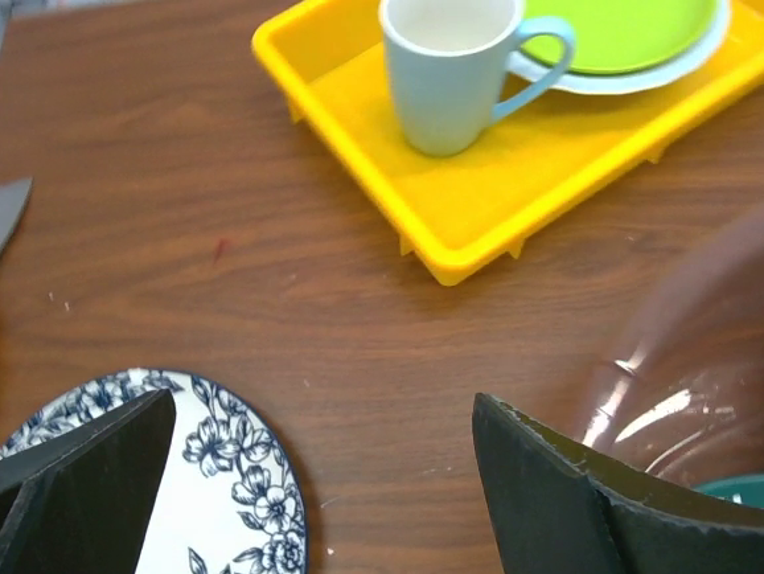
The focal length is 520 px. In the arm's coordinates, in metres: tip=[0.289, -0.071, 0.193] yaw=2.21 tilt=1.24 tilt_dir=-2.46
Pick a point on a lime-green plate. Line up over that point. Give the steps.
Lime-green plate: pixel (624, 36)
Going straight down, the gripper lands at: (366, 475)
Offset right in the image: about 0.192 m
Offset up in the image: about 0.295 m
Image right, in the arm's axes = (cos(yaw), sin(yaw)) = (cos(2.21), sin(2.21)) = (-0.597, 0.803)
Image up, in the arm's axes = (-sin(yaw), cos(yaw)) = (-0.803, -0.597)
Move = offset right * image right + offset up * image up = 0.192 * (-0.597, 0.803) + 0.295 * (-0.803, -0.597) = (-0.352, -0.022) m
New position = tip + move = (0.289, -0.071) + (-0.352, -0.022) = (-0.063, -0.093) m
Distance to move = sqrt((-0.352)^2 + (-0.022)^2) = 0.353 m
Lined up to begin with (within 0.02 m)? 0.353 >= 0.02, so no
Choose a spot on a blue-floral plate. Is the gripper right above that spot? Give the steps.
Blue-floral plate: pixel (222, 561)
Going straight down, the gripper lands at: (366, 475)
Offset right in the image: about -0.084 m
Offset up in the image: about -0.049 m
Image right, in the arm's axes = (cos(yaw), sin(yaw)) = (cos(2.21), sin(2.21)) = (-0.597, 0.803)
Image up, in the arm's axes = (-sin(yaw), cos(yaw)) = (-0.803, -0.597)
Move = offset right * image right + offset up * image up = -0.084 * (-0.597, 0.803) + (-0.049) * (-0.803, -0.597) = (0.089, -0.038) m
New position = tip + move = (0.289, -0.071) + (0.089, -0.038) = (0.378, -0.109) m
Distance to move = sqrt(0.089^2 + (-0.038)^2) = 0.097 m
Lined up (within 0.02 m)? 0.097 >= 0.02, so no
